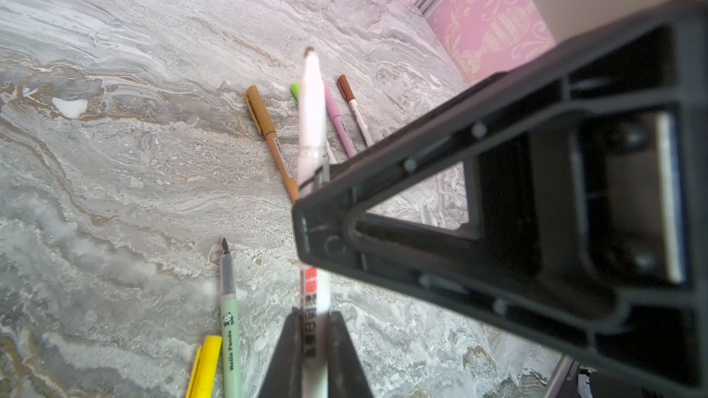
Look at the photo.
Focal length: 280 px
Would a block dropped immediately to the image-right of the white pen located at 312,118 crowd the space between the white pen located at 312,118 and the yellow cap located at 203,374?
No.
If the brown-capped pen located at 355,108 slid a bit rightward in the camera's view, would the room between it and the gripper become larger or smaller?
Larger.
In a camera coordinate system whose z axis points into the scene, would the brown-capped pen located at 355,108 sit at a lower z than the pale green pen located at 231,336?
No.
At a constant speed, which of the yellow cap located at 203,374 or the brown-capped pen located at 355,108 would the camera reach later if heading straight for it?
The brown-capped pen.
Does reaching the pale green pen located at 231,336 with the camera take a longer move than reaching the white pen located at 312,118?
Yes.
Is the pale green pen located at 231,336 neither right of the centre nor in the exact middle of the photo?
Yes.
